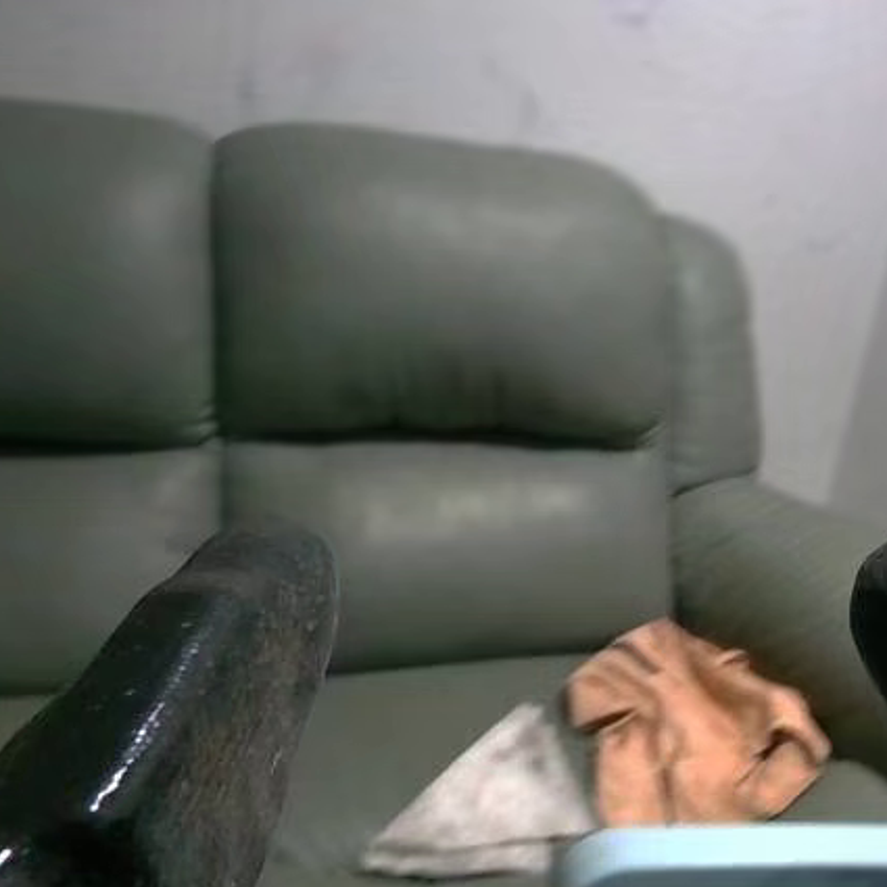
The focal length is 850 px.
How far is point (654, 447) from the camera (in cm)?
102.8
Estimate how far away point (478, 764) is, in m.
0.738
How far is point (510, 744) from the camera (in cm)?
76.6
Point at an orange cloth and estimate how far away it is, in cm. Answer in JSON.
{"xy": [702, 739], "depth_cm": 77.9}
